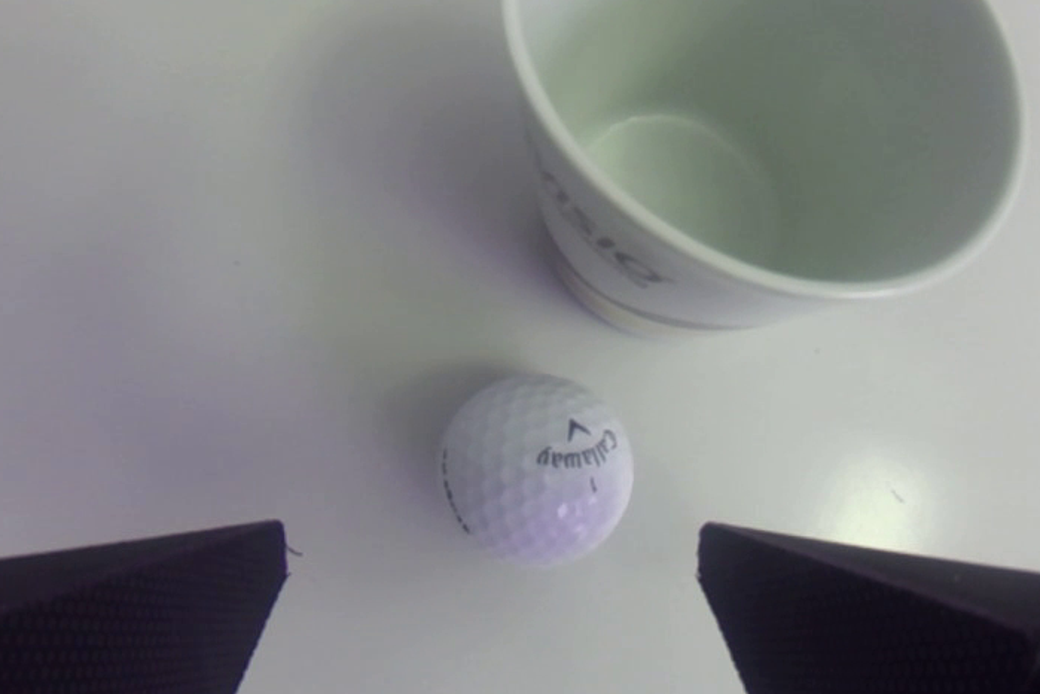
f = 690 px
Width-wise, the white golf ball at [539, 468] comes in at 4.0 centimetres.
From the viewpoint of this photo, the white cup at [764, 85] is 14.2 centimetres away.
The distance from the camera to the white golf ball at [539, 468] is 13.1 centimetres.
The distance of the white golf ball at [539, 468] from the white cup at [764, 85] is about 10.2 centimetres.
